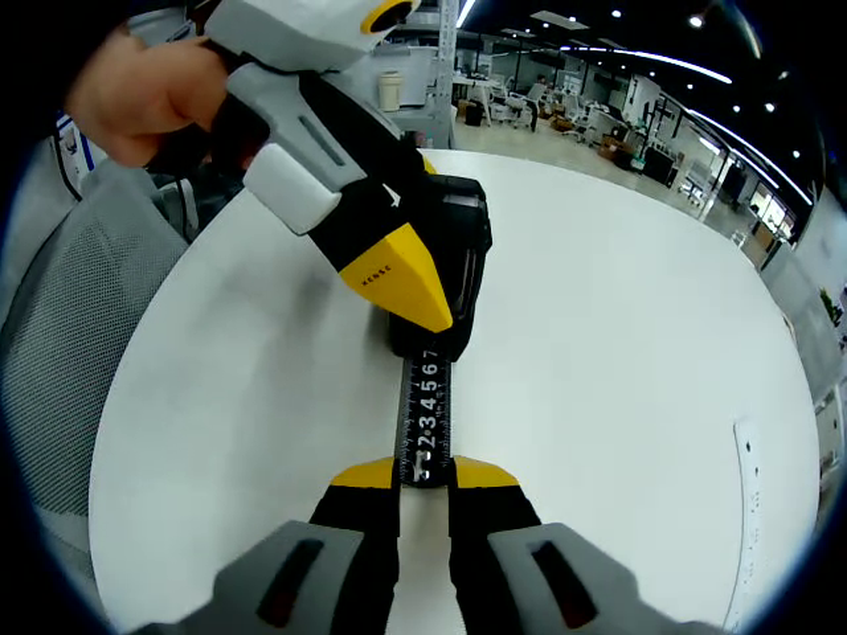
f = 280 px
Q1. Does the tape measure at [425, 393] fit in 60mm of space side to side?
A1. yes

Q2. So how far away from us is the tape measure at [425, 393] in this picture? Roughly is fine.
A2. approximately 0.13m

